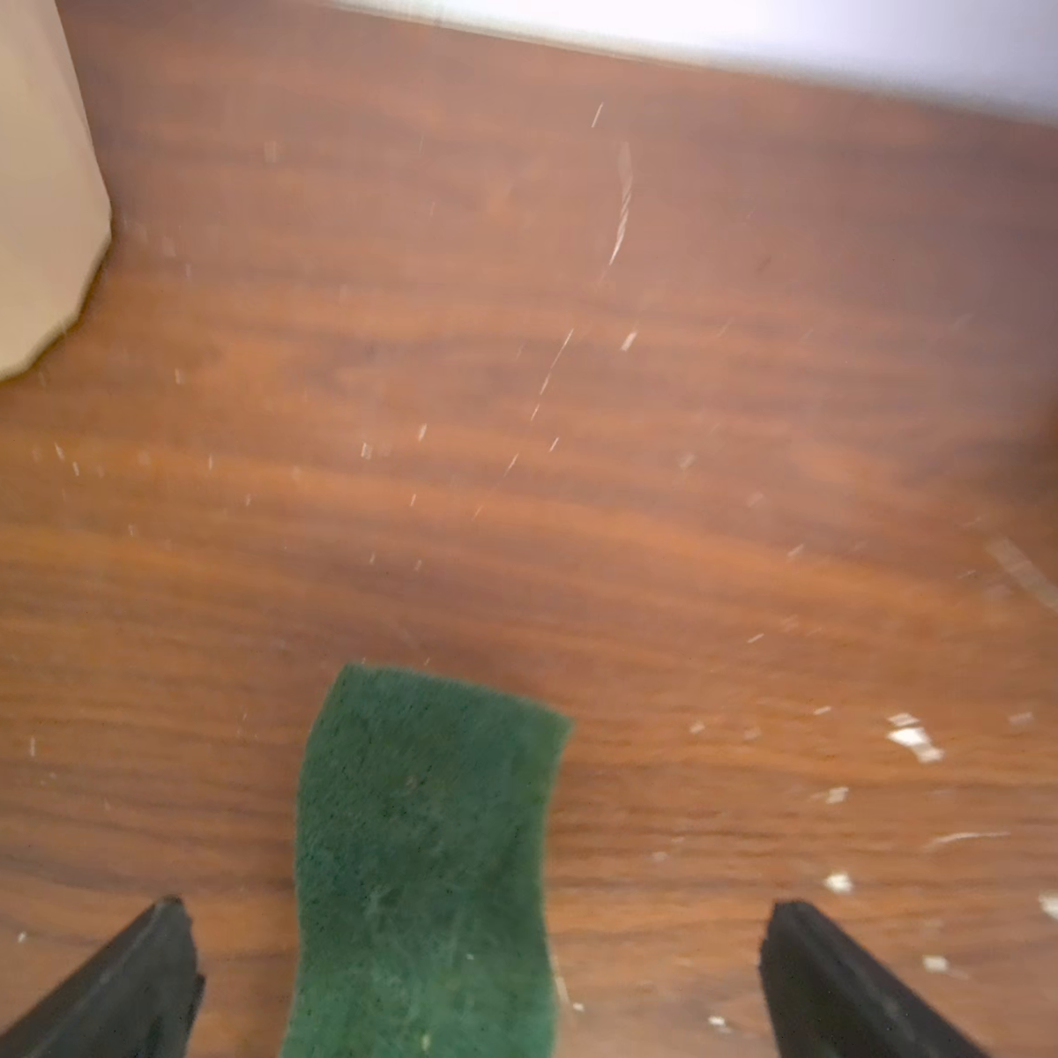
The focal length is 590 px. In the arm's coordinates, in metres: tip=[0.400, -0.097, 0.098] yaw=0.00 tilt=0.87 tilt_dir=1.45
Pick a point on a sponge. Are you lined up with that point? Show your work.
Sponge: pixel (425, 860)
Spot straight below the gripper: (441, 883)
Error right in the image ~ -0.004 m
Error up in the image ~ 0.004 m
Image right, in the arm's axes = (cos(yaw), sin(yaw)) = (cos(0.00), sin(0.00)) = (1.000, 0.000)
Image up, in the arm's axes = (-sin(yaw), cos(yaw)) = (0.000, 1.000)
Move = error right * image right + error up * image up = -0.004 * (1.000, 0.000) + 0.004 * (0.000, 1.000) = (-0.004, 0.004) m
Target = tip + move = (0.400, -0.097) + (-0.004, 0.004) = (0.396, -0.093) m
Length of the move = sqrt((-0.004)**2 + 0.004**2) = 0.006 m
Lined up (within 0.02 m)? 0.006 < 0.02, so yes
